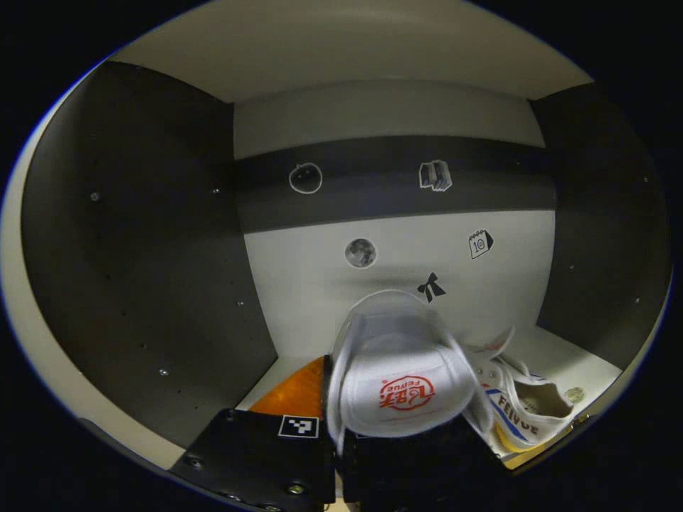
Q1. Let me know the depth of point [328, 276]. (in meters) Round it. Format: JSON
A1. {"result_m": 0.28}

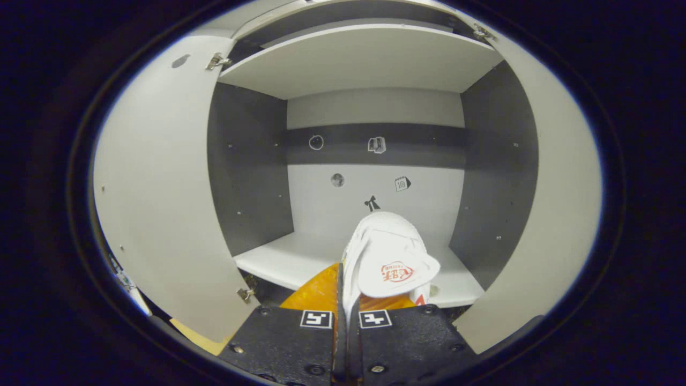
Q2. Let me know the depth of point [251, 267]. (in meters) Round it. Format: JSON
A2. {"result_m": 0.28}

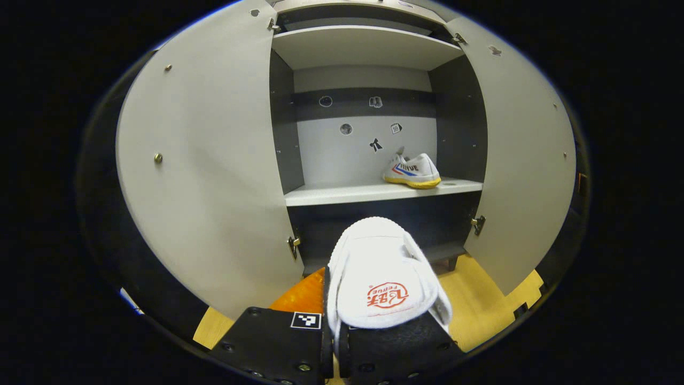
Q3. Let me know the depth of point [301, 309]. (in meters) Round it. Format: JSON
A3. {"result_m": 0.07}

